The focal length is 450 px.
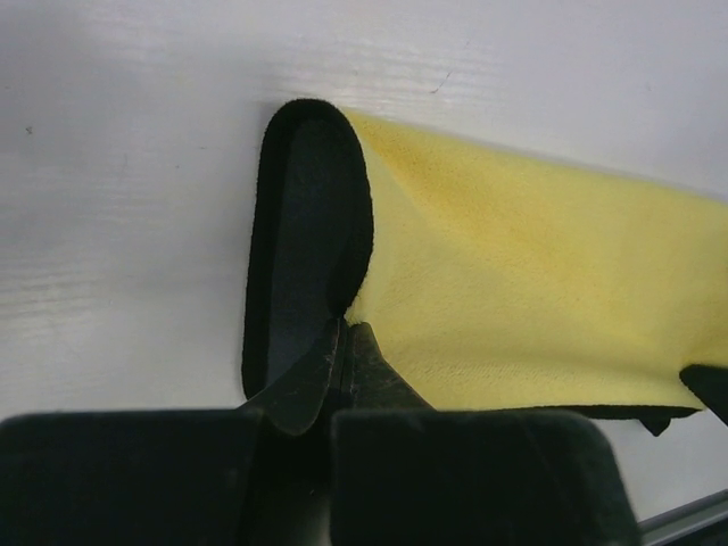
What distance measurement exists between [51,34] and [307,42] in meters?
0.081

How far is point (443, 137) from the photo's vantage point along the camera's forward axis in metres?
0.194

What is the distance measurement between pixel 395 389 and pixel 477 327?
0.143 m

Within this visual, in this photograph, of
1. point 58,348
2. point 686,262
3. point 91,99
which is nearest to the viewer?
point 91,99

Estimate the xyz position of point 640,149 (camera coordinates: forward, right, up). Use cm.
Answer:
(23.9, 14.8, 7.0)

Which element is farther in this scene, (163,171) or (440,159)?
(440,159)

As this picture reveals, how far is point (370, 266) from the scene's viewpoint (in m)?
0.189

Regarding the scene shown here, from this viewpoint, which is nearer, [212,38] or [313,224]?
[212,38]

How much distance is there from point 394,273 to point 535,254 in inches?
3.18

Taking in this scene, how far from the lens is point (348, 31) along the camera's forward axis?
16.6 cm

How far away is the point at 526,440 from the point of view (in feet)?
0.106

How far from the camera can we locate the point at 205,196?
0.554 ft

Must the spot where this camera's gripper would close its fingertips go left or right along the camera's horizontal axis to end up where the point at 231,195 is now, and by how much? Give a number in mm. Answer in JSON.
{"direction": "left", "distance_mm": 47}

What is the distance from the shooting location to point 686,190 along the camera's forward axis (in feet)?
0.859

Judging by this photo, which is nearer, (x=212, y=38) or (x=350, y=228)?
(x=212, y=38)

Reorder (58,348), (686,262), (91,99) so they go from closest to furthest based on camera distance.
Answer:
1. (91,99)
2. (58,348)
3. (686,262)

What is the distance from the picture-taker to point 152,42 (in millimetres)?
146

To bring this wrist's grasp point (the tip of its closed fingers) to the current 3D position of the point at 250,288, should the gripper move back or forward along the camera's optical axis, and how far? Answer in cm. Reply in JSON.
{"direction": "forward", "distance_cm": 3.6}

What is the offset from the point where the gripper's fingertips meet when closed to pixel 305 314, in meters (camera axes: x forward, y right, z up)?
(0.038, -0.020, 0.001)

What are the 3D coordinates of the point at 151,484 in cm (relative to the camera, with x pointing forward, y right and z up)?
(3.1, -1.5, -1.4)

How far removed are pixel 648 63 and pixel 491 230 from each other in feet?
0.388

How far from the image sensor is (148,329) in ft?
0.585

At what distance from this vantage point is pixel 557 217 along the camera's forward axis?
0.740ft

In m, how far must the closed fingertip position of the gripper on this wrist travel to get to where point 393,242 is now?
0.056

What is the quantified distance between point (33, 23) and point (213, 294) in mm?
104

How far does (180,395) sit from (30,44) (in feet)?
0.449

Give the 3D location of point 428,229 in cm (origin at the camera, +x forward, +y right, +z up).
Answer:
(19.9, 2.7, 2.2)
